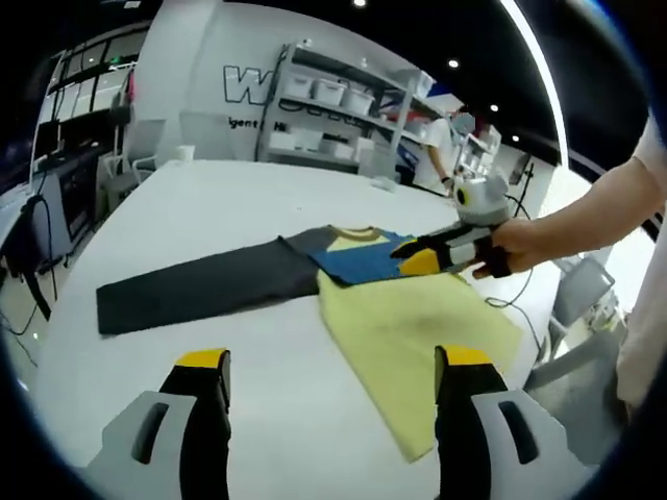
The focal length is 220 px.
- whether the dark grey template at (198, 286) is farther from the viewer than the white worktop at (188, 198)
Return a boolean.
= False
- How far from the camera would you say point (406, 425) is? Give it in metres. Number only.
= 0.156
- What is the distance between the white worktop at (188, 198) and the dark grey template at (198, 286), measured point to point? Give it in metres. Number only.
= 0.334
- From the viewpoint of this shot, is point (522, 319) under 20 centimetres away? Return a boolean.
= False
